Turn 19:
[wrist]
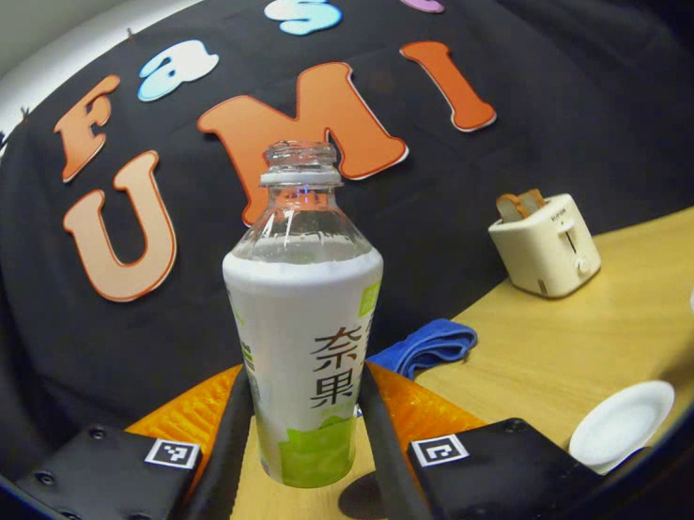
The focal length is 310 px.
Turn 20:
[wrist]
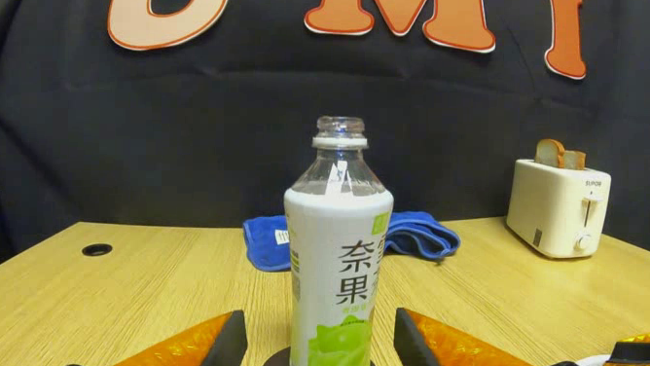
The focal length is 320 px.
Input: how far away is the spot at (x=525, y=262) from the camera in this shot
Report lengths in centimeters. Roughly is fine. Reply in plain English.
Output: Looks like 41 centimetres.
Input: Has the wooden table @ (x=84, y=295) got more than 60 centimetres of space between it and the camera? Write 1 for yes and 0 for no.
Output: 0
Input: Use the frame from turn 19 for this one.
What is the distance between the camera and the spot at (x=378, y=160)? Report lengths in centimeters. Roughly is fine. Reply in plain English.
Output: Roughly 56 centimetres from the viewpoint.
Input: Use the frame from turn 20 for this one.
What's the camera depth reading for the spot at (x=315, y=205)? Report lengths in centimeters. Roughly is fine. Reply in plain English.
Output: About 13 centimetres from the camera.
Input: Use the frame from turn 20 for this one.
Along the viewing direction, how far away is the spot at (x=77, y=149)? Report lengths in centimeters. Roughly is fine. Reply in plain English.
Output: 46 centimetres or so.
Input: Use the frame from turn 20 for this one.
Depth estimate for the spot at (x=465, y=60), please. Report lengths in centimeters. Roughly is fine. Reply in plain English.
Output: I'd estimate 50 centimetres.
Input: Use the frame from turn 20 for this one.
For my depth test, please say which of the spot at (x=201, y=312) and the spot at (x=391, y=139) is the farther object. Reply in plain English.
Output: Probably the spot at (x=391, y=139).
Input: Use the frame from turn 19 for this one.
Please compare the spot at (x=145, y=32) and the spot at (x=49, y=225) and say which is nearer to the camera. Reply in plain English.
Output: The spot at (x=49, y=225) sits closer.
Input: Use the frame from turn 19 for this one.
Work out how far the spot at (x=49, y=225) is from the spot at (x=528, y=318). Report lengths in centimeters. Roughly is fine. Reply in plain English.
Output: Estimated: 109 centimetres.
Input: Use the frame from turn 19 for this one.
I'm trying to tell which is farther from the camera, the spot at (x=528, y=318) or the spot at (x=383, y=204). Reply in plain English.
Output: The spot at (x=383, y=204) sits farther back.
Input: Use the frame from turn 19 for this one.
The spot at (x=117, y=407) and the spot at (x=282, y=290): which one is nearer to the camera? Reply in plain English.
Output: The spot at (x=282, y=290) is nearer the lens.
